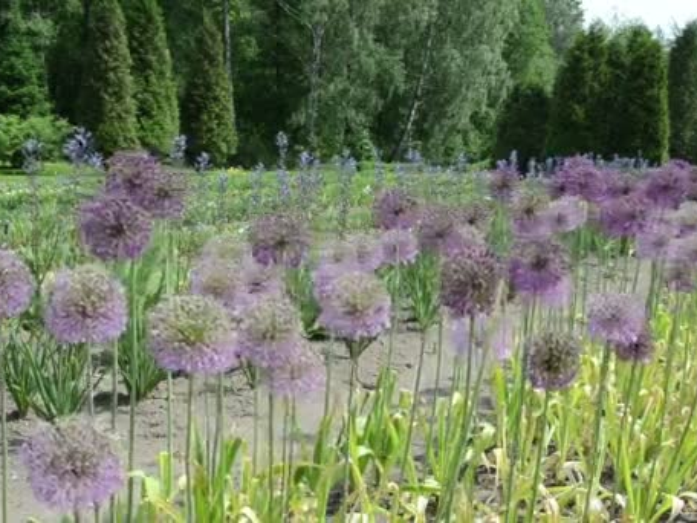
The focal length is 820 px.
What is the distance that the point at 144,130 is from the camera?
2503 cm

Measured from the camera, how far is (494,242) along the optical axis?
282 inches

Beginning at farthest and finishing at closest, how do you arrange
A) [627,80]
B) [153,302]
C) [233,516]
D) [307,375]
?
1. [627,80]
2. [153,302]
3. [233,516]
4. [307,375]

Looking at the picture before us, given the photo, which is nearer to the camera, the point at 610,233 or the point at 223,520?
the point at 223,520

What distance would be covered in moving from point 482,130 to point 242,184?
25.6 metres

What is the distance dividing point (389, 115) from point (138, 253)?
32149mm

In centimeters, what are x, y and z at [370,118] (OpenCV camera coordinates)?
(87, -563, 3231)

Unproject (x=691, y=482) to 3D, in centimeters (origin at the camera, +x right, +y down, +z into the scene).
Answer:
(151, 97, 361)

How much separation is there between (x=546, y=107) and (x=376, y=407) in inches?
1078

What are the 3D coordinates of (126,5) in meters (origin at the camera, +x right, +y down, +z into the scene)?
(-7.66, -8.81, 28.23)

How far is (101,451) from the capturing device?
5.25ft

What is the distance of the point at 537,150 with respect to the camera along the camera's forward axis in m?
28.9

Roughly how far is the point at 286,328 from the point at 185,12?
1268 inches

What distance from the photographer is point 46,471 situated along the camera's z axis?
1564 mm

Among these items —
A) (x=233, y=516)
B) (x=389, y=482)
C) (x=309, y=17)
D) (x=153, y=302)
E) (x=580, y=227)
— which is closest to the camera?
(x=233, y=516)

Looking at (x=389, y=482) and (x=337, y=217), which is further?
(x=337, y=217)

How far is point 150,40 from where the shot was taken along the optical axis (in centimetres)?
2512

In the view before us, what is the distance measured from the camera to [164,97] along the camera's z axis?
25.3 m

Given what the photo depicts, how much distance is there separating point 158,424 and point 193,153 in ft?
76.3

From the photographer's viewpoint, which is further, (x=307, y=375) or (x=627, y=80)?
(x=627, y=80)

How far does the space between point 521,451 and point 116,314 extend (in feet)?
6.12

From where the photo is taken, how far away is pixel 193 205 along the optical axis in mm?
10949

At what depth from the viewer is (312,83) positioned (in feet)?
95.2
